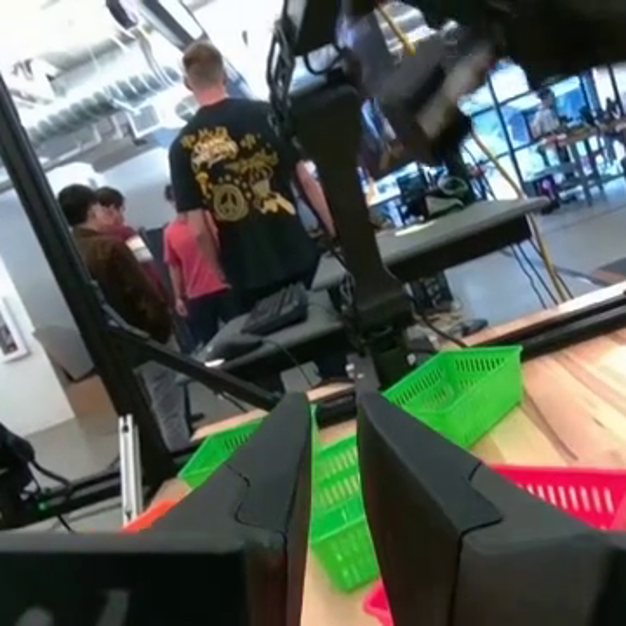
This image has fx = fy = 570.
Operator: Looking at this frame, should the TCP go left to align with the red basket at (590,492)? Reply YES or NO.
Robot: NO
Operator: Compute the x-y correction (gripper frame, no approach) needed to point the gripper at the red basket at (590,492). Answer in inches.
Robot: It's 7.2 in right and 6.9 in down.
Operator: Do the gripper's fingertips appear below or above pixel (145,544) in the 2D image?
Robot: In the 2D image, the gripper's fingertips are above pixel (145,544).
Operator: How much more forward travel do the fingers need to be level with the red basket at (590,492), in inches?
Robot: Looks like 7.9 in.
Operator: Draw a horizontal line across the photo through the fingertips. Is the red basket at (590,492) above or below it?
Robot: In the photo, the red basket at (590,492) is below the fingertips.
